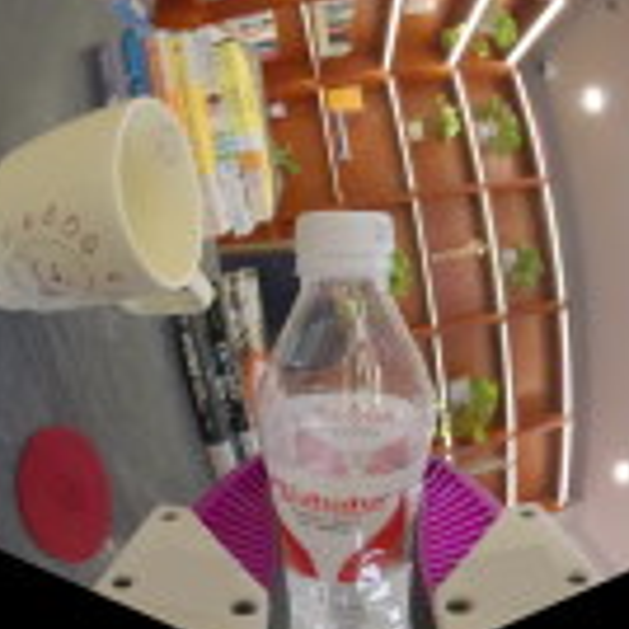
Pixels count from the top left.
The camera is separated from pixel [603, 565] by 1.98 m.
Pixel [255, 354] has a depth from the camera of 0.52 m.
Pixel [298, 115] and pixel [232, 335] are 2.33 m apart.
The distance from the camera to pixel [298, 115] is 2.39 m.
The distance between the lens and pixel [420, 53] is 2.14 m.
The depth at pixel [523, 35] is 1.81 m.
The actual distance between pixel [255, 354] and pixel [523, 35] is close to 2.53 m.
The camera sees pixel [424, 227] at a depth of 2.41 m.
